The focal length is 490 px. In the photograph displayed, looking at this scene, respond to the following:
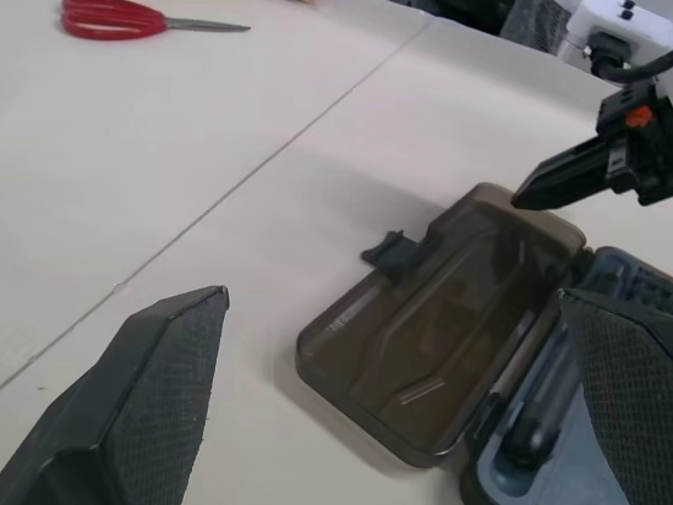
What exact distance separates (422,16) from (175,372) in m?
0.661

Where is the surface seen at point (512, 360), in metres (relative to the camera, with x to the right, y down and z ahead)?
(0.081, 0.050, 0.222)

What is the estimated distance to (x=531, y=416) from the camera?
0.198m

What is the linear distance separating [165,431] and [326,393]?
0.137 meters

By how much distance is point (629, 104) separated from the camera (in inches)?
9.30

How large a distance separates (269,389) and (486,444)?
9.1 centimetres

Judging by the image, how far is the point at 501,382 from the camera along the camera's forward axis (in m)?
0.211

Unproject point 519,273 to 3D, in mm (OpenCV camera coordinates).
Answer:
(101, 12, 266)

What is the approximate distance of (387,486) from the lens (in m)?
0.183

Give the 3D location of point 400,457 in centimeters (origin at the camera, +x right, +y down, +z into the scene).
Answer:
(2.6, 8.2, 19.0)

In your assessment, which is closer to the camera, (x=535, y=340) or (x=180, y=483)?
(x=180, y=483)

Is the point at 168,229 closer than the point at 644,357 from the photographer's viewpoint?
No

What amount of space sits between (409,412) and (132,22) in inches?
15.94

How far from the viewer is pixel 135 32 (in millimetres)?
416

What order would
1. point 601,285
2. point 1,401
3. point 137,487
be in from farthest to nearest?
point 601,285 → point 1,401 → point 137,487

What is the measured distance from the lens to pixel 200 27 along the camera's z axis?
0.457 m

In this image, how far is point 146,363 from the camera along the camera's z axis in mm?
67

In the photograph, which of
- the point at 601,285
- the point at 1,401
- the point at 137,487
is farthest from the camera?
the point at 601,285

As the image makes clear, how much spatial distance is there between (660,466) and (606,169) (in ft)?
0.715

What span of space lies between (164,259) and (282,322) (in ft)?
0.227

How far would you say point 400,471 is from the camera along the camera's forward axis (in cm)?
18.8

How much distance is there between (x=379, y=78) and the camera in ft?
1.491

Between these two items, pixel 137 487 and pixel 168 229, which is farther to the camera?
pixel 168 229
